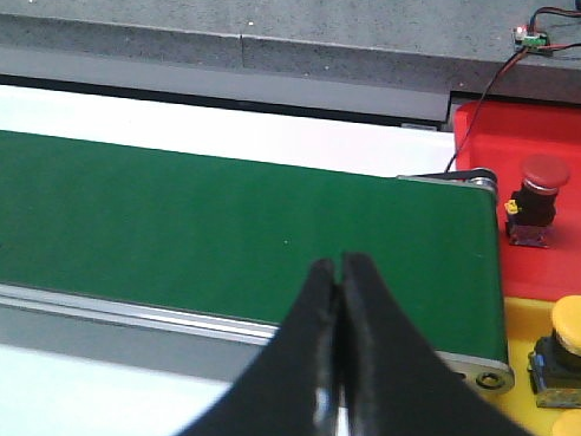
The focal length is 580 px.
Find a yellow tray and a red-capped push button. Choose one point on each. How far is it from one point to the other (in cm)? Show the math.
Yellow tray: at (529, 321), depth ≈ 41.5 cm
Red-capped push button: at (544, 171), depth ≈ 45.5 cm
Gap in the image plane ≈ 10.8 cm
Depth gap = 45.5 - 41.5 = 4.0 cm
Total distance = √(gap in the image plane² + depth gap²) = √(10.8² + 4.0²) = 11.5 cm
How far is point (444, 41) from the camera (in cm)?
59.4
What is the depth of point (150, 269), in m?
0.379
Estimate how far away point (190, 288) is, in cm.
36.8
